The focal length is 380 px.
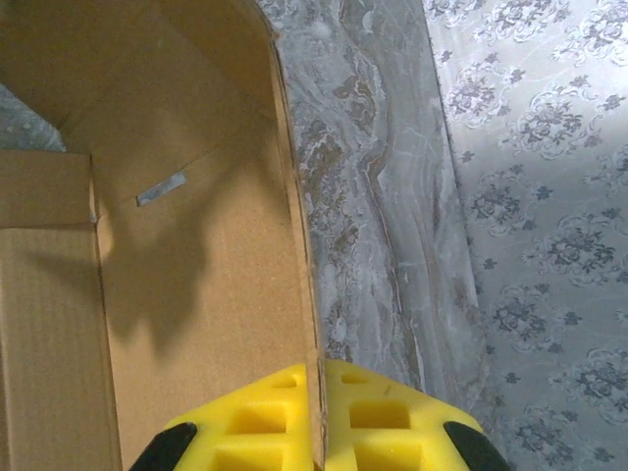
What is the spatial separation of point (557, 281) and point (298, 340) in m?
0.320

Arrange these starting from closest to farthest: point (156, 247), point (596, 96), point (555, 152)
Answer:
point (156, 247) → point (596, 96) → point (555, 152)

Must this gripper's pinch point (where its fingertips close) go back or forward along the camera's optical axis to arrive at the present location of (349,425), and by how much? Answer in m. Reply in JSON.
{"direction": "back", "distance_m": 0.028}

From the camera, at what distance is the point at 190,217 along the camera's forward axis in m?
0.150

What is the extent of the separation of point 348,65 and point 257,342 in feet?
0.926

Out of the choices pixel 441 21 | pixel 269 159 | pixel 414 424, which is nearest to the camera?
pixel 414 424

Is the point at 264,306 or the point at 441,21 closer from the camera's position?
the point at 264,306

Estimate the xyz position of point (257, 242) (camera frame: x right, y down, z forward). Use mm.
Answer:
(-20, 2, 131)

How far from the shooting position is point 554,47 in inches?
13.37

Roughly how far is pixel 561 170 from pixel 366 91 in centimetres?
18.9

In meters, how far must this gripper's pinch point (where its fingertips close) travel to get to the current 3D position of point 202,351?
0.071

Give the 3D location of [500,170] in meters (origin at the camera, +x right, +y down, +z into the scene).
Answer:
(0.186, -0.066, 0.381)

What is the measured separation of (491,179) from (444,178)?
0.047 metres

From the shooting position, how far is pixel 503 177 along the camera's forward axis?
38.0 cm

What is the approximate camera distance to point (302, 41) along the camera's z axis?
1.006 feet

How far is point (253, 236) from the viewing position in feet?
0.433

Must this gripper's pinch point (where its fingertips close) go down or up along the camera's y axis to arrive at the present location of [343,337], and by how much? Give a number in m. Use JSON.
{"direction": "down", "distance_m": 0.038}

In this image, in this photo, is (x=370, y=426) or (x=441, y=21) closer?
(x=370, y=426)

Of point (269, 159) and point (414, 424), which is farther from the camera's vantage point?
point (269, 159)

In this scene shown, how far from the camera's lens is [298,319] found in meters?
0.121

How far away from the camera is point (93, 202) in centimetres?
18.5

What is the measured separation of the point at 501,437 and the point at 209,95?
41.4 centimetres

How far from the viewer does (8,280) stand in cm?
16.3

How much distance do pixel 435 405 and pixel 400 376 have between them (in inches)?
10.06

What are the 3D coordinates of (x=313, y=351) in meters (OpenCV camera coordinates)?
(0.000, 0.020, 0.067)

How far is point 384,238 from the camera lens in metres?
0.323

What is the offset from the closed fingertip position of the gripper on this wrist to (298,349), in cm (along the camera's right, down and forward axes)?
(-0.6, 0.0, 2.7)
